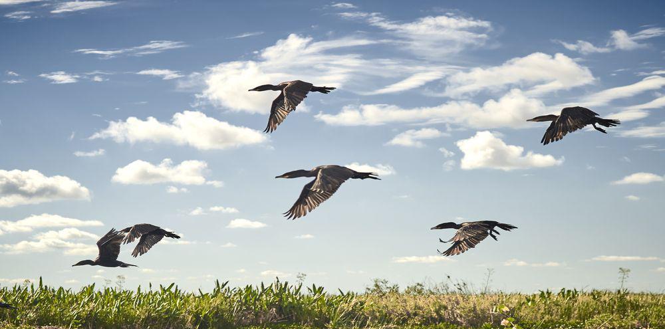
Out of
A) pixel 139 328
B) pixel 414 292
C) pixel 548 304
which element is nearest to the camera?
pixel 139 328

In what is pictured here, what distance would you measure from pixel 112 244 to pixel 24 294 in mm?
2691

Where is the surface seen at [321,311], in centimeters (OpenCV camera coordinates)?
(-21, 280, 1148)

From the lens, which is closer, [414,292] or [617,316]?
[617,316]

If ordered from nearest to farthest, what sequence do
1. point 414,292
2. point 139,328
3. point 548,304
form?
point 139,328 → point 548,304 → point 414,292

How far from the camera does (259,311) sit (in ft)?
37.9

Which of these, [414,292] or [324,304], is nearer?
[324,304]

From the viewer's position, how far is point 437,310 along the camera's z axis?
474 inches

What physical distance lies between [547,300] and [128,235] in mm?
8894

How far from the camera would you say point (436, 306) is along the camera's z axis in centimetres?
1213

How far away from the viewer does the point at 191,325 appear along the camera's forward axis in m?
10.7

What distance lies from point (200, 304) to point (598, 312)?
819cm

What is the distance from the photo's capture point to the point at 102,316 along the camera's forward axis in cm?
1084

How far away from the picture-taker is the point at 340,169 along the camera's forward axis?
415 inches

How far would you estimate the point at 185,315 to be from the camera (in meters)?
10.9

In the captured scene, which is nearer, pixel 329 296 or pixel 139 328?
pixel 139 328

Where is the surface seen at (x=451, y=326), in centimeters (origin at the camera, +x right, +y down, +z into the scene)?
(221, 301, 1118)

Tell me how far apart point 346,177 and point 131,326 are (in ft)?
15.3

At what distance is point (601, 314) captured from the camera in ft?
40.4

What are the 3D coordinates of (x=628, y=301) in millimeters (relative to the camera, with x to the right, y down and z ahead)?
(6443, 2979, 13117)

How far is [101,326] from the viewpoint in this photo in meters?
10.7

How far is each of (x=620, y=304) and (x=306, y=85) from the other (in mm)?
8137

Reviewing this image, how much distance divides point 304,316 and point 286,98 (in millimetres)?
4208
